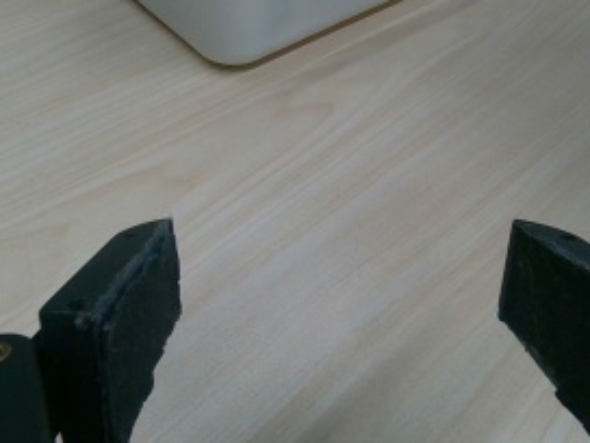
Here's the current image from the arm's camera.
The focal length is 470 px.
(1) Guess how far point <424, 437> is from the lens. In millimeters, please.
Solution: 145
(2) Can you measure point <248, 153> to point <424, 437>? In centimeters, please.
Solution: 13.4
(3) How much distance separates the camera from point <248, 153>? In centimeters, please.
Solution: 21.3
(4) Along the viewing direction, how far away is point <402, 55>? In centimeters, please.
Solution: 26.1
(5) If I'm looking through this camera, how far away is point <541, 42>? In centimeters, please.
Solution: 27.5
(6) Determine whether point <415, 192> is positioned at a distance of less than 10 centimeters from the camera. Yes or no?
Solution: No.
